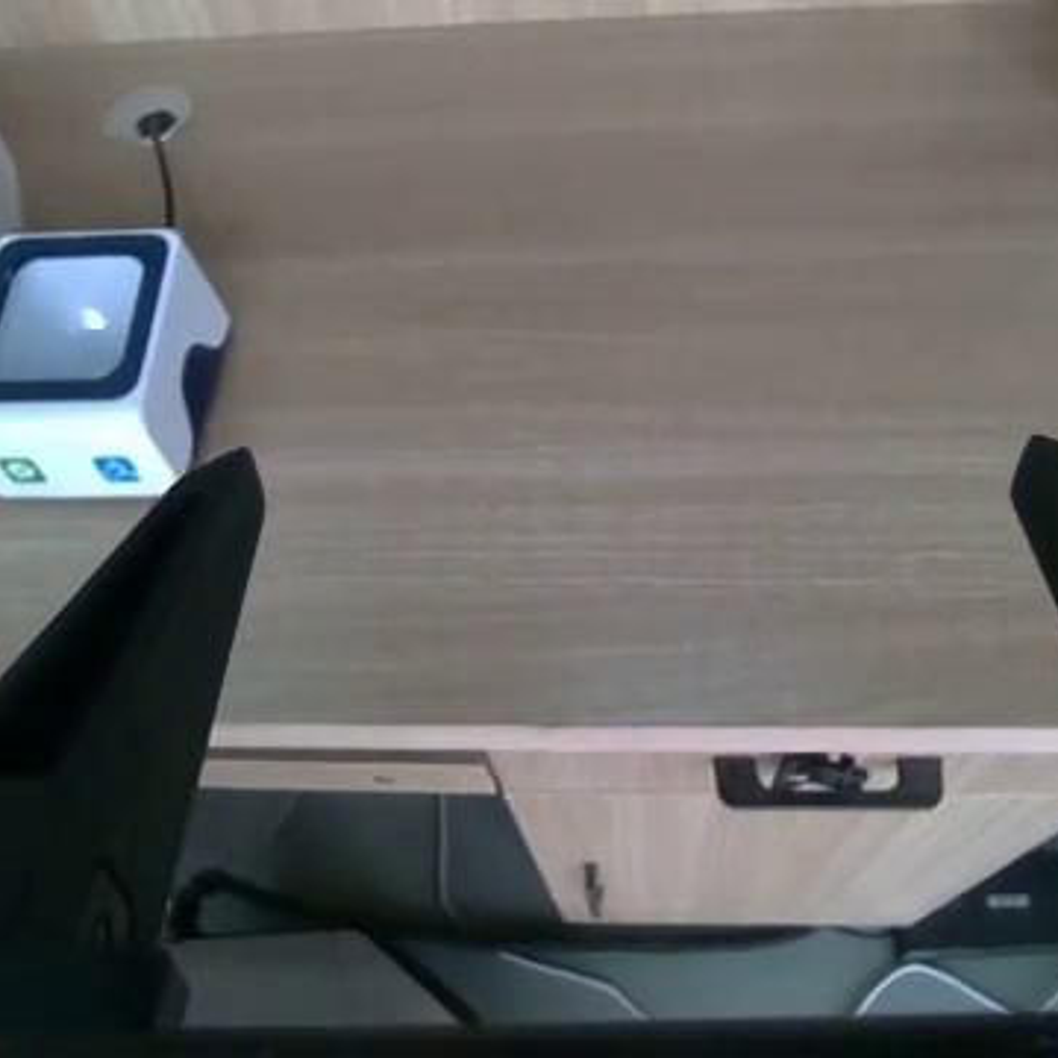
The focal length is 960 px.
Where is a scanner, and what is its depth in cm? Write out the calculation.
Position in the image: (77, 336)
Endpoints: (86, 230), (86, 498)
Span in pixels = 498 - 230 = 268 px
Actual span: about 12.6 cm
Distance = focal length * actual span / span in pixels = 960 * 12.6 / 268 = 45.1 cm
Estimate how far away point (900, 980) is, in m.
0.980
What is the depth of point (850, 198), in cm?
52.9
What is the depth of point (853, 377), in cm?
46.3
